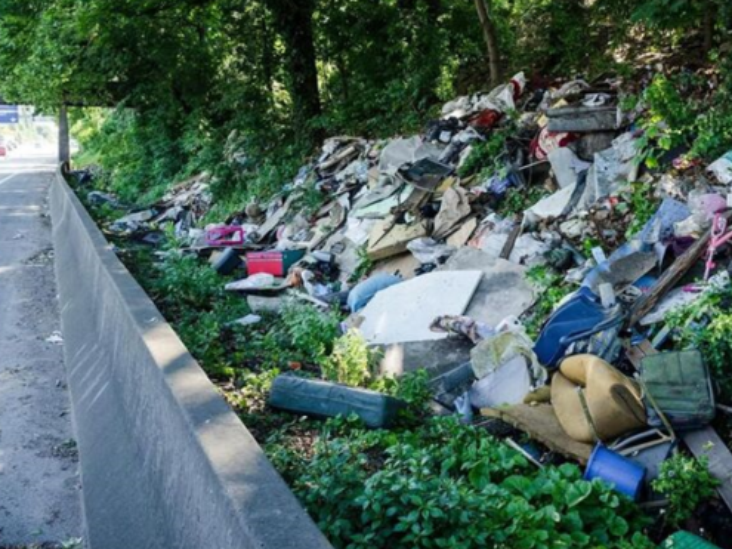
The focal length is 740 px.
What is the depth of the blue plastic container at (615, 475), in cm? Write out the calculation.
Endpoints: (587, 459), (644, 486)
Physical span ≈ 28.7 cm
Span in the image = √((644 − 587)² + (486 − 459)²) = 63 px
Depth = focal length × physical span ÷ span in the image = 740 × 28.7 ÷ 63 = 337.1 cm
